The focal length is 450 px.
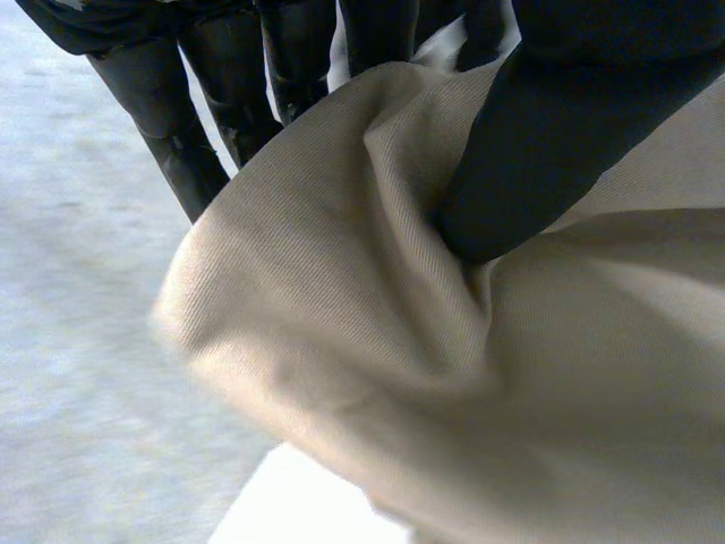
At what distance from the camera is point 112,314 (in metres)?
0.582

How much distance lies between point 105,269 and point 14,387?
171 millimetres

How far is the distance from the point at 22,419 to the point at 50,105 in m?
0.406

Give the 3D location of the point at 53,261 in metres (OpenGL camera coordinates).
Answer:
(-0.396, 0.019, -0.564)

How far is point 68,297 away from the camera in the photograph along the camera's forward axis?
22.17 inches

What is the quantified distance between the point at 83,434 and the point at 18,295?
189 millimetres

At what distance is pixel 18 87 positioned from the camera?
0.581 meters

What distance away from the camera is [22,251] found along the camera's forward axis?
55.0 cm

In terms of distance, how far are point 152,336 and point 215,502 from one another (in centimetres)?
24.1

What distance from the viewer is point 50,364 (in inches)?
21.34

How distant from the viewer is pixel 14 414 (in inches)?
20.40

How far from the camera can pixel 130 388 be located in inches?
22.65

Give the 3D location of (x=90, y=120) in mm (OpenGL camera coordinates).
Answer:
(-380, 215, -612)

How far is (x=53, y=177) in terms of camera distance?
580 millimetres

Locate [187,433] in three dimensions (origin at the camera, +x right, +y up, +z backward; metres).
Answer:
(-0.237, -0.212, -0.595)

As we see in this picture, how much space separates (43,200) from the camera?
57.0 cm

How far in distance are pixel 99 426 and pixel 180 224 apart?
285 mm

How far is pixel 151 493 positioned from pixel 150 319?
0.735 ft
